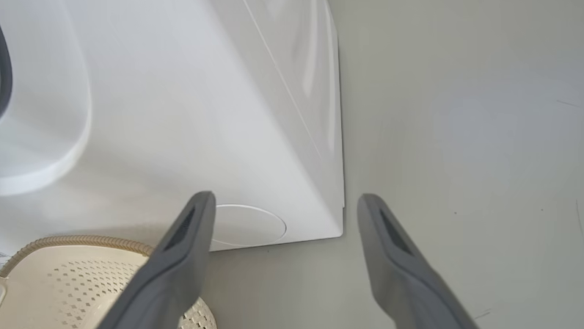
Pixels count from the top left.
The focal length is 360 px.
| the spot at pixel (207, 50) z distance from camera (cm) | 21.2 |
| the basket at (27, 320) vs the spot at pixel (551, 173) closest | spot at pixel (551, 173) |
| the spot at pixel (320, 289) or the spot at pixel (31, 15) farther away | spot at pixel (320, 289) |
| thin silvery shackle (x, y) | not in this picture |
